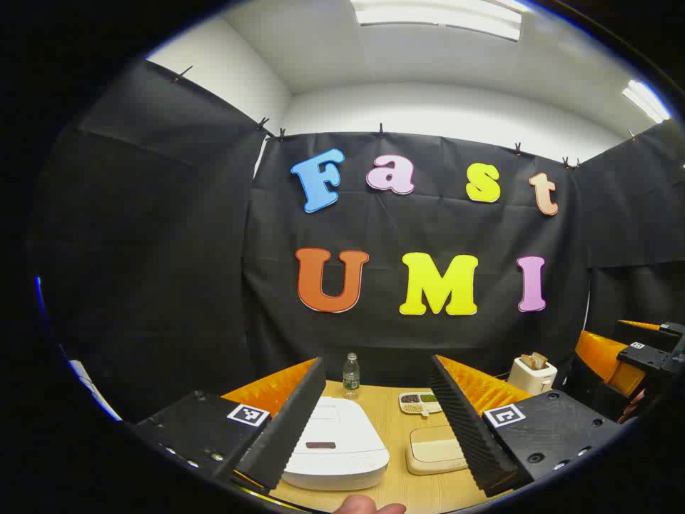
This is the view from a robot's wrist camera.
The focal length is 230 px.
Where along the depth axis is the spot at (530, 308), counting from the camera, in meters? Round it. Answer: 0.72m
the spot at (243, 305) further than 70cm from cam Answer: yep
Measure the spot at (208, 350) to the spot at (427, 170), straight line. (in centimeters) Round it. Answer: 130cm
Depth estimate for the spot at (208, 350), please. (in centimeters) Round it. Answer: 74cm
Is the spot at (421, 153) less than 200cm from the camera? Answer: yep
